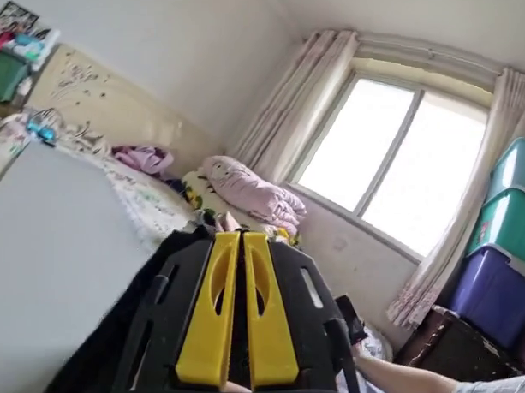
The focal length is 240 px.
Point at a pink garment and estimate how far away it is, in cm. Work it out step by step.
Position in the image: (241, 187)
Edge pixels: (242, 210), (260, 178)
Apparent span = sqrt((260 - 242)^2 + (210 - 178)^2) = 37 px
Real span: about 26.4 cm
Distance = focal length * real span / apparent span = 240 * 26.4 / 37 = 171.2 cm
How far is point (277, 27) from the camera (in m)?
2.428
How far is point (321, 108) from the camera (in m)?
2.216
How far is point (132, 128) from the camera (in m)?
1.992
